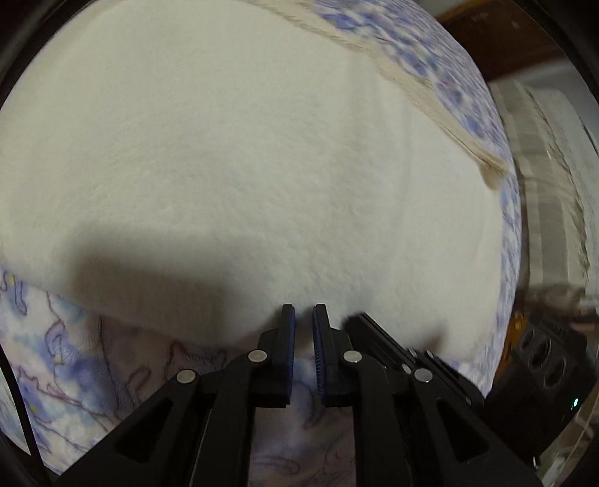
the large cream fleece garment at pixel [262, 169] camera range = 4.8in
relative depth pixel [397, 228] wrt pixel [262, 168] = 0.8in
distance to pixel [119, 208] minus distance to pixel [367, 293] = -2.1in
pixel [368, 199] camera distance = 5.3in
